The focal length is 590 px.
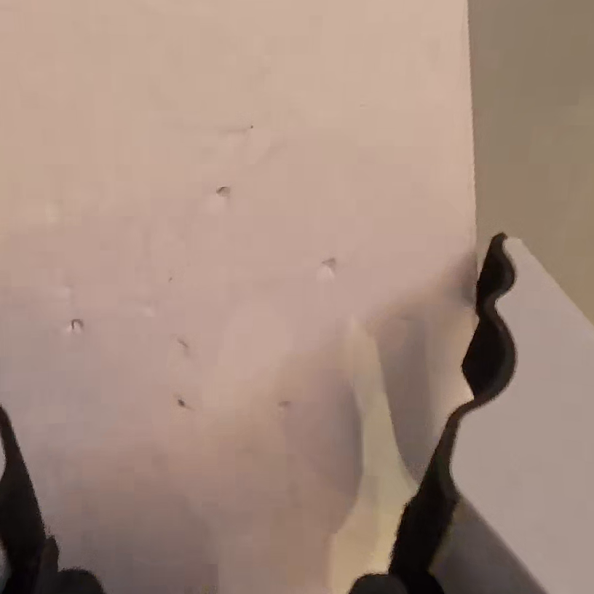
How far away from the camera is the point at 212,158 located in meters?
0.112

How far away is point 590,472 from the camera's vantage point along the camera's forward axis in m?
0.079

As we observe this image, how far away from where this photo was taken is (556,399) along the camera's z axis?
0.292 feet

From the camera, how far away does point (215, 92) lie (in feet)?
0.361

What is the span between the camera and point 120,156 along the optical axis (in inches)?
4.23

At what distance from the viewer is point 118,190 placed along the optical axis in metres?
0.109

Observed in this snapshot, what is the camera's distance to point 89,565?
123 mm

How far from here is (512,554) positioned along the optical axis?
0.068 metres

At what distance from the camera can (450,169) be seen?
0.127 m
